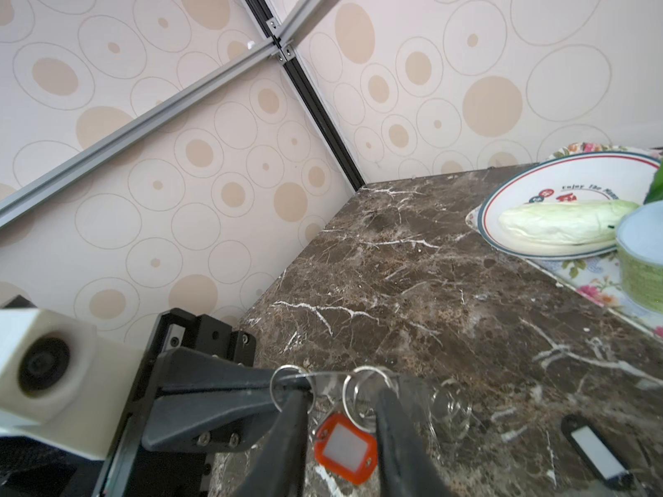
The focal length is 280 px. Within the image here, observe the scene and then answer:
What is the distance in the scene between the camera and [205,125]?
2.180 ft

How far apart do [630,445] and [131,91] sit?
860 mm

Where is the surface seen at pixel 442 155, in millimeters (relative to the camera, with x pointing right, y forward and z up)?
(259, 632, 201)

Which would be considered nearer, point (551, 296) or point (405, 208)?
point (551, 296)

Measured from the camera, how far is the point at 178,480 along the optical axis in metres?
0.152

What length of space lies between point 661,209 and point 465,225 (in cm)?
23.7

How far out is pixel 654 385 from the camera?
206mm

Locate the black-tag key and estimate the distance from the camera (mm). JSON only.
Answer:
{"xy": [594, 447], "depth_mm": 200}

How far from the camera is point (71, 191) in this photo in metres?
0.549

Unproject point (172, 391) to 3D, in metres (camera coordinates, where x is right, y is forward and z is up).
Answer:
(-0.083, 0.150, -0.070)

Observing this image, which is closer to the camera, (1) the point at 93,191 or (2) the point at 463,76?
(2) the point at 463,76

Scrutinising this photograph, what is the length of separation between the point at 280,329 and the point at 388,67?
1.826 ft

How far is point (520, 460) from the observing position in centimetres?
22.1

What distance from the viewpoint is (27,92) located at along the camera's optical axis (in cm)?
50.9

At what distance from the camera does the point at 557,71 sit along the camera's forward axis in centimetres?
40.3

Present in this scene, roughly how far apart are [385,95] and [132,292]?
69.1cm

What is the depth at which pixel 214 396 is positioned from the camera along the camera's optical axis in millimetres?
141

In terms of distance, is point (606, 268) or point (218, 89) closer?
point (606, 268)
